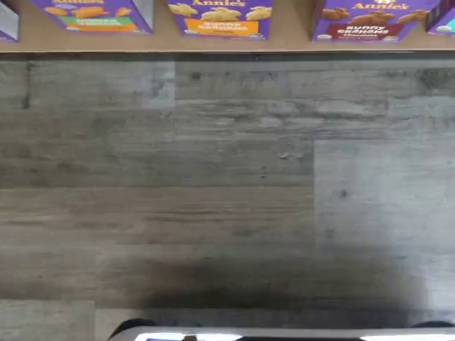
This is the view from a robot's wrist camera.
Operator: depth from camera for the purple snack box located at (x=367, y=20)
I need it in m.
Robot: It's about 0.590 meters away.
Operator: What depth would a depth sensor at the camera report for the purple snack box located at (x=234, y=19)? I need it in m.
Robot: The purple snack box located at (x=234, y=19) sits about 0.600 meters away.
